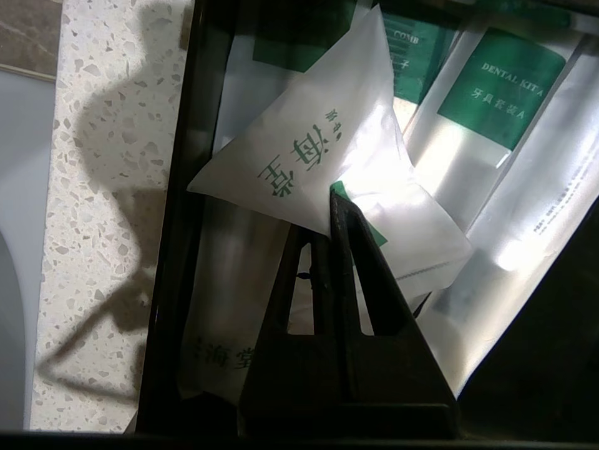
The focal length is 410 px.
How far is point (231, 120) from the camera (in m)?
0.14
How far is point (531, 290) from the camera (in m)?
0.15
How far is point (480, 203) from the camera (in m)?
0.14
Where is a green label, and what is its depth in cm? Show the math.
Location: (513, 67)
Endpoints: (466, 64), (538, 108)
Size in the image = √((538 - 466)² + (108 - 64)²) = 84 px
Physical size ≈ 2.8 cm
Depth = focal length × physical size / size in the image = 410 × 2.8 / 84 = 13.7 cm
